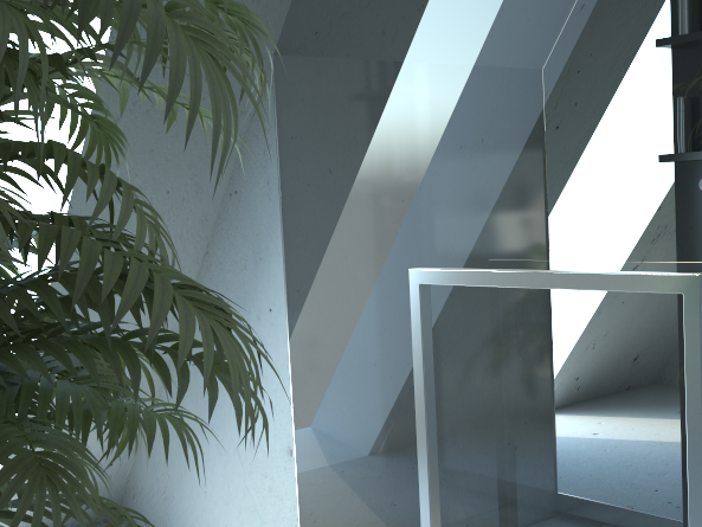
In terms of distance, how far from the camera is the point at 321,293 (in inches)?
97.7

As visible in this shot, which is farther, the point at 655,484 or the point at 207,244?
the point at 207,244

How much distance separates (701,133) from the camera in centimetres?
170

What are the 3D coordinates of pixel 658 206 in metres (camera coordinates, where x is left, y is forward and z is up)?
(-0.51, 1.77, 0.09)

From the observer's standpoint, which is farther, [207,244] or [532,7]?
[207,244]

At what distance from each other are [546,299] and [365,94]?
648mm

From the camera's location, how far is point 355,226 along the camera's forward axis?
7.77 ft

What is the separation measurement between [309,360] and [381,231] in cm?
42

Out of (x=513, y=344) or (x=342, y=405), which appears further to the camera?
(x=342, y=405)

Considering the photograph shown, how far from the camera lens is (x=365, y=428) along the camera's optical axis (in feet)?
7.87

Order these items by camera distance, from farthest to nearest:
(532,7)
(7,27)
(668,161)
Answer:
(532,7), (668,161), (7,27)

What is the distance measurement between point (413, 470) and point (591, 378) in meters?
0.54

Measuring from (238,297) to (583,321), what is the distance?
111 cm

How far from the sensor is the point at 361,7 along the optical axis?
2.30 metres

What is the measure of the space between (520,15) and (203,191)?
1.06 metres

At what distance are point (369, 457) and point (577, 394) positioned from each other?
0.63m

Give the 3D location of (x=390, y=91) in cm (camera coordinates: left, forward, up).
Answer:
(-8, 225, 36)

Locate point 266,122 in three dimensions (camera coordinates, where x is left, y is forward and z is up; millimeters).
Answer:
(208, 2596, 347)

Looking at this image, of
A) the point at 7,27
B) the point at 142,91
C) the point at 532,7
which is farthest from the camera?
the point at 532,7

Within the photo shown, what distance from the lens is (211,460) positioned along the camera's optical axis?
293 centimetres

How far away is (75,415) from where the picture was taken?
3.51 ft

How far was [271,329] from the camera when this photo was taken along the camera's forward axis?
8.70 feet

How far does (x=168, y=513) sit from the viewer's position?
10.3ft
